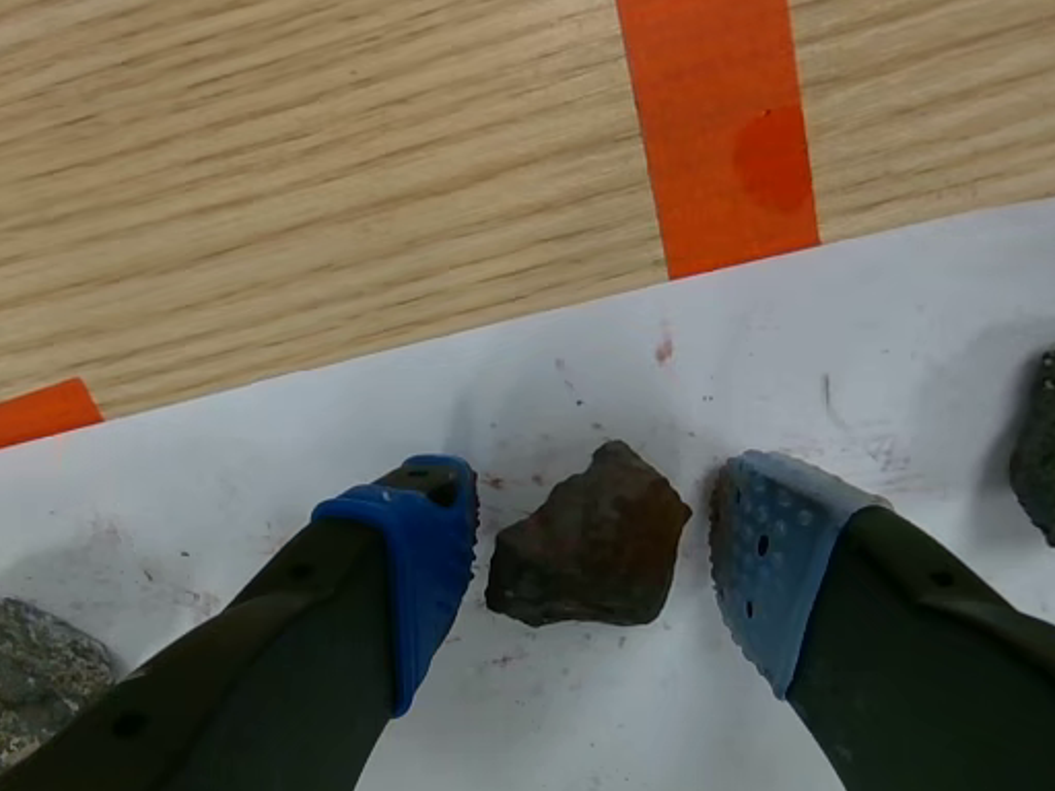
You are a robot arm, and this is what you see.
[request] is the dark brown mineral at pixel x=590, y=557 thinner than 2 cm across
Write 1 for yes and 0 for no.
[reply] 0
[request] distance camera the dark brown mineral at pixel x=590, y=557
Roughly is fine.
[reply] It's 5 in away.
